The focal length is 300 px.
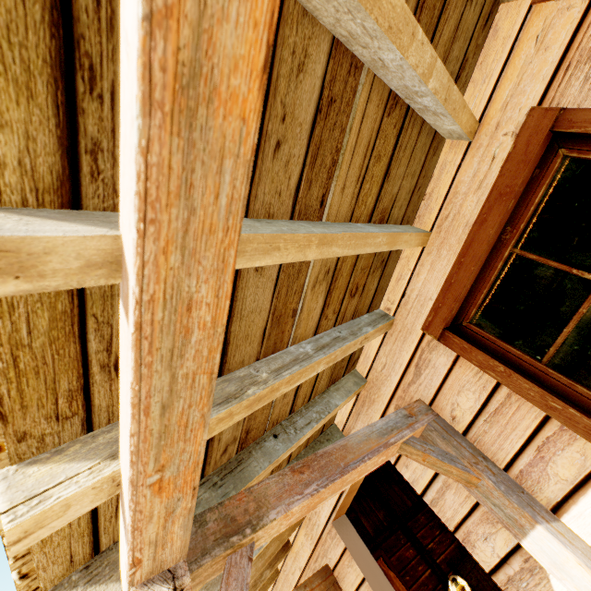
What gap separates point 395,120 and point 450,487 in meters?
2.38

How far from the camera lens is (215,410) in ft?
3.65

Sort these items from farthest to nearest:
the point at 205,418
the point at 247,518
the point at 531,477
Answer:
the point at 531,477, the point at 247,518, the point at 205,418

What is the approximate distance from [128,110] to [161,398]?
52cm

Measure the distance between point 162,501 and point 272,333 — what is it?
2.63 feet

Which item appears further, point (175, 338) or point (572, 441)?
point (572, 441)

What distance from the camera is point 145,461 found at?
67 centimetres

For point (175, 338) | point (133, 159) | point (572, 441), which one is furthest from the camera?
point (572, 441)

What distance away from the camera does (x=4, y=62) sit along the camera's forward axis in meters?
0.49

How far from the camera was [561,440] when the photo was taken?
5.19ft

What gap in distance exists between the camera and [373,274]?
210 centimetres

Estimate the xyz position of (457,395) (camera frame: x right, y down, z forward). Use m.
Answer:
(1.11, 0.68, 2.02)

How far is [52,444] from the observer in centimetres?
85

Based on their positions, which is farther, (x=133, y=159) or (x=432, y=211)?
(x=432, y=211)

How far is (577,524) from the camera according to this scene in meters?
1.55

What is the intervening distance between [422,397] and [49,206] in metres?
2.39

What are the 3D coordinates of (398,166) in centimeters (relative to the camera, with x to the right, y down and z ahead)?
(58, -73, 166)

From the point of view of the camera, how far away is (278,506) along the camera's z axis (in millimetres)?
1309

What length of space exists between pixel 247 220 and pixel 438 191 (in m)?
1.66

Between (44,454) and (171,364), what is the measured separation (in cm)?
61

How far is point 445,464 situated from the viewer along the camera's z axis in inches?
71.3

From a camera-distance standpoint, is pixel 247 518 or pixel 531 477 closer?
pixel 247 518

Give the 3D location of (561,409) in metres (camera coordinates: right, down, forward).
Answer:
(1.40, 0.60, 1.56)
